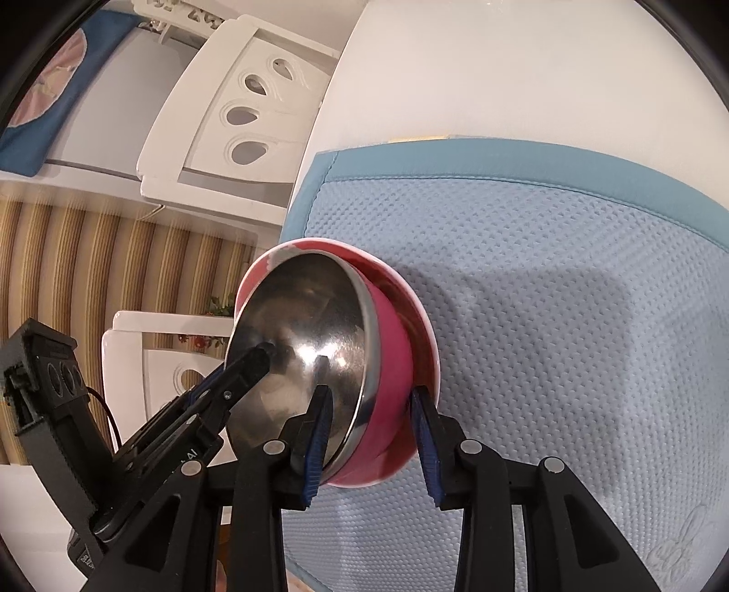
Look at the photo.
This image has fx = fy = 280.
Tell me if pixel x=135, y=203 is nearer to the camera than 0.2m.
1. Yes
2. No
2
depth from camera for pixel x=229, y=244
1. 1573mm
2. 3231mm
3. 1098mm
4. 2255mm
3
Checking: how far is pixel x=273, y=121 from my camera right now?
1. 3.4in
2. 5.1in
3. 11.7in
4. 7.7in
3
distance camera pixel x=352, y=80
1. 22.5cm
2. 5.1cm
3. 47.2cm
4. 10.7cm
1
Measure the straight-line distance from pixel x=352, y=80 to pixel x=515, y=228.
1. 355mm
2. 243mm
2
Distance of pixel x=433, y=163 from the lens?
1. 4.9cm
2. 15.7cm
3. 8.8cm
2
